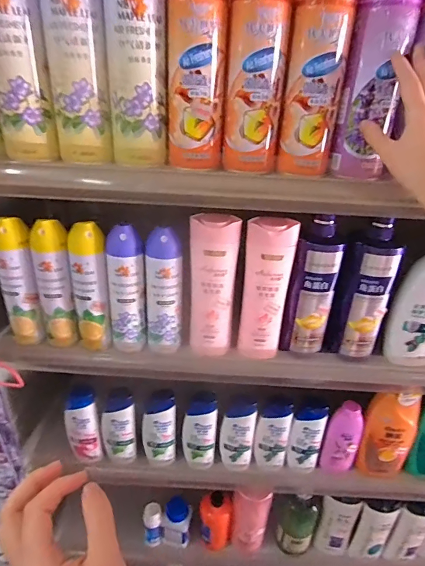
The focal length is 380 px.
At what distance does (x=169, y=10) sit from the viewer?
0.396m

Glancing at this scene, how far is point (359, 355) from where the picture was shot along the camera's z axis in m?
0.586

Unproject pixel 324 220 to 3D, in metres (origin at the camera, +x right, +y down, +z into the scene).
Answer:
(0.153, -0.085, 0.514)

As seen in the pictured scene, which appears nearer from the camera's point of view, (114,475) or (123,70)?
(123,70)

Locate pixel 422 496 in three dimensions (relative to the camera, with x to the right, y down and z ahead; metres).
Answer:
(0.402, 0.408, 0.724)

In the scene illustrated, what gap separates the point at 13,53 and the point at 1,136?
0.320ft

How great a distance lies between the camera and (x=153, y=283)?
53.0 centimetres

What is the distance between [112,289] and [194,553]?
730mm

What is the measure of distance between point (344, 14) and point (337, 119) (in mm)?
99

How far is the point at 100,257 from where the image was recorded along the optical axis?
523mm

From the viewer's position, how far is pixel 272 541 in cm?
89.5

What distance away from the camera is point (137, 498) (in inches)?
41.98

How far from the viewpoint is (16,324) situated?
57.3 centimetres

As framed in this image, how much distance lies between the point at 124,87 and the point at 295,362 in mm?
449

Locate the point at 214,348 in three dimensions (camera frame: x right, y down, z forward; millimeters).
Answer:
(3, 100, 579)

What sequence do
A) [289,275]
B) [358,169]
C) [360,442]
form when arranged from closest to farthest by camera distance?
[358,169]
[289,275]
[360,442]

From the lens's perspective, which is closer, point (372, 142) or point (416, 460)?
point (372, 142)

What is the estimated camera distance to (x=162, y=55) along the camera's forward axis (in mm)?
410

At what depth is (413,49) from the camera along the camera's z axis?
1.287 feet

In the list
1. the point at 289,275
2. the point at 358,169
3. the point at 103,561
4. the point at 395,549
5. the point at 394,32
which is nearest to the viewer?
the point at 103,561

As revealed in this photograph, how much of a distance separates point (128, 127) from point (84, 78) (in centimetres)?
6.6

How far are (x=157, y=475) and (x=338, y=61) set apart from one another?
73.7 cm

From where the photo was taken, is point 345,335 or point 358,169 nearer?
point 358,169
